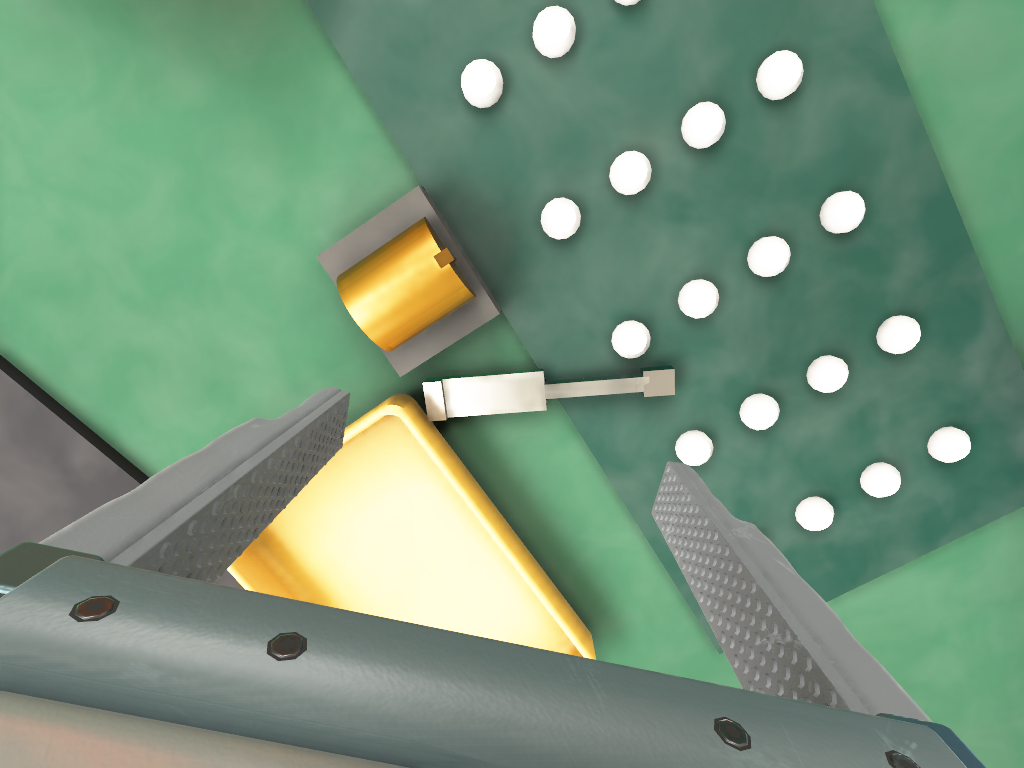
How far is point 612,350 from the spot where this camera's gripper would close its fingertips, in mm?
101

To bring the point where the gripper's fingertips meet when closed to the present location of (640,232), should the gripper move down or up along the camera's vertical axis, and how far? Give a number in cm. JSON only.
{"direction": "up", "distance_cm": 10.5}

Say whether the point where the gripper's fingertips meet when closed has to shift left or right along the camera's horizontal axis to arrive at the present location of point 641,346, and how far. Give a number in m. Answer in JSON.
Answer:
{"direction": "right", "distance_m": 0.070}

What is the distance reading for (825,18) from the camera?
236mm

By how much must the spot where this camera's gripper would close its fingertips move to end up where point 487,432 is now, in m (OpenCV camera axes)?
(-0.011, 0.000, 0.085)

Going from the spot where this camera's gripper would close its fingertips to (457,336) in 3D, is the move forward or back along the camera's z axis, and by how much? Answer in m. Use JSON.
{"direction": "forward", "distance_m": 0.047}

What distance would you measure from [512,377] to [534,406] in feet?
0.066

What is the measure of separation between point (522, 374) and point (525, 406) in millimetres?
18

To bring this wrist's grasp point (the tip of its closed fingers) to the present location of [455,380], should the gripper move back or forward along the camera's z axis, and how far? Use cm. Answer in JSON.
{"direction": "forward", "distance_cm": 7.0}

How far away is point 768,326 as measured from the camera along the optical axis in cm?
27.0

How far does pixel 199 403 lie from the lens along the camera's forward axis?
29.0 centimetres

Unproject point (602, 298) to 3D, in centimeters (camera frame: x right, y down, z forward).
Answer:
(4.8, -4.5, 26.8)

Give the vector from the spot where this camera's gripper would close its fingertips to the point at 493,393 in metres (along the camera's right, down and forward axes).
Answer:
(-0.007, -0.023, 0.071)

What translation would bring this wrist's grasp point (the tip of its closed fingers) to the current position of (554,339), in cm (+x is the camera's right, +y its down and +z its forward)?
(2.6, -5.2, 6.8)

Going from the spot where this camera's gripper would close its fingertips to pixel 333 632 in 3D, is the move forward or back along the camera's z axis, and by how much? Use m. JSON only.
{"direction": "back", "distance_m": 0.138}

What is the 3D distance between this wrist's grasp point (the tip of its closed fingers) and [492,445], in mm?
88

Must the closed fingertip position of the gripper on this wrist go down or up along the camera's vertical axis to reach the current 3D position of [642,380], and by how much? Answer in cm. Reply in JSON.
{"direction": "up", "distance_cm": 3.0}

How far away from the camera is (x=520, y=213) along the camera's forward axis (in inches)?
10.18

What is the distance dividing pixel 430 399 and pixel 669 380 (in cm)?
12.7

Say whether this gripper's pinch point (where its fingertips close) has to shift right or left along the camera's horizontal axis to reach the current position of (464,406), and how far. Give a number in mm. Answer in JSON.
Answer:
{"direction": "left", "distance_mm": 23}
